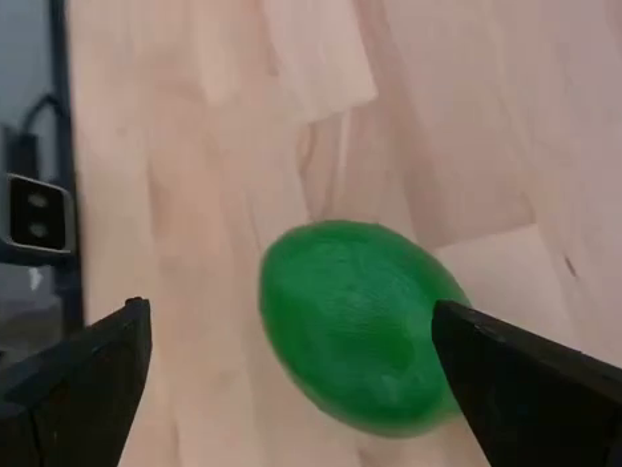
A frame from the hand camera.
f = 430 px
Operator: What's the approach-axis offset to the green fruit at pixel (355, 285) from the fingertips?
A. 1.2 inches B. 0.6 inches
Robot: A
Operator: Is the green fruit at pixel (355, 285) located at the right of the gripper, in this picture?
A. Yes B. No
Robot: A
